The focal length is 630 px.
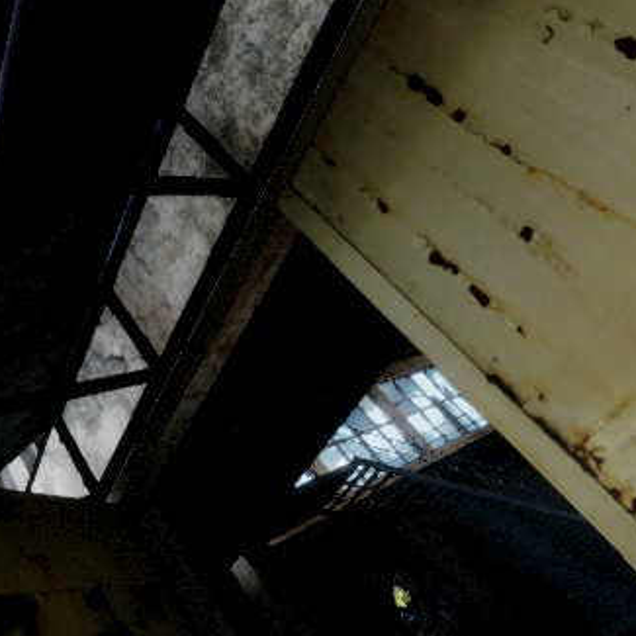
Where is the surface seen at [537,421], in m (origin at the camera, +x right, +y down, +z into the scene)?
(0.83, 0.40, 2.56)

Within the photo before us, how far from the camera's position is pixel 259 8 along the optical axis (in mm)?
3245

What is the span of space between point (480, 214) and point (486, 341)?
1.68 ft

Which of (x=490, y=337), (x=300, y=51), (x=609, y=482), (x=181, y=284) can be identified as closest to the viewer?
(x=609, y=482)

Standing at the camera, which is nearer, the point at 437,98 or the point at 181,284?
the point at 437,98

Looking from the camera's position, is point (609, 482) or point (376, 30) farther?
point (376, 30)

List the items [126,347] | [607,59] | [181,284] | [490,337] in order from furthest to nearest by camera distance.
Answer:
1. [126,347]
2. [181,284]
3. [490,337]
4. [607,59]

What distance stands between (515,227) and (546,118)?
0.41 metres

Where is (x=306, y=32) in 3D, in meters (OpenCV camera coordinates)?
(-0.07, -1.41, 3.07)

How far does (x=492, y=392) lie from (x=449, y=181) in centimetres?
88

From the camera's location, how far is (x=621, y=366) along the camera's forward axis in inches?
92.6

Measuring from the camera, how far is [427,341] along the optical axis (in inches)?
111

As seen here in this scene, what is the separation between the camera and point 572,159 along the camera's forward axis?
2.36m

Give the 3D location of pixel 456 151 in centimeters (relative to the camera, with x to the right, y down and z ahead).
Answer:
(55, -68, 263)

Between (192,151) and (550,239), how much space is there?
2.17m

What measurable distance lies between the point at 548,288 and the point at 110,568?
314cm

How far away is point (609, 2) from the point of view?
7.33ft

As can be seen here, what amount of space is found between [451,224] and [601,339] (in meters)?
0.72

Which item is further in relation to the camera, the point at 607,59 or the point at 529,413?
the point at 529,413

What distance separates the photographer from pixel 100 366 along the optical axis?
4667 mm

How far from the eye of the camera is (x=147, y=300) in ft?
13.7

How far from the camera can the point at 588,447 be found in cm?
245

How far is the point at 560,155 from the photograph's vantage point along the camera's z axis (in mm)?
2388
